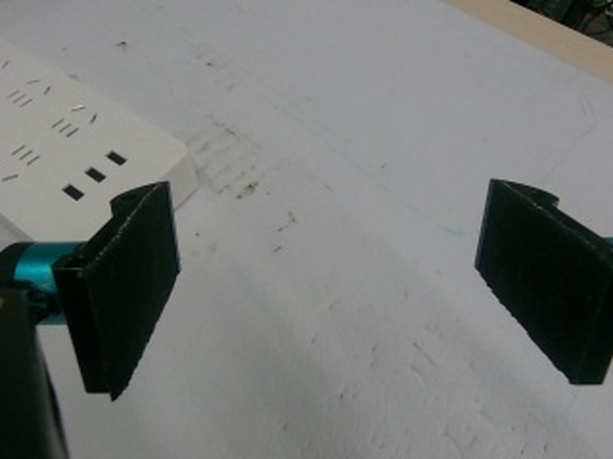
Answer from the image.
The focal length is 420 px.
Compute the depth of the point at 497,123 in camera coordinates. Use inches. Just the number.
11.2
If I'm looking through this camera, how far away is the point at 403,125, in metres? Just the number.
0.281
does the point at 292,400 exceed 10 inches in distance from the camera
nope
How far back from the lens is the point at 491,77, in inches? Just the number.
12.3
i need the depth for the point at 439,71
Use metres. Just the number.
0.314
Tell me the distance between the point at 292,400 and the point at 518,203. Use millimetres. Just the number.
129
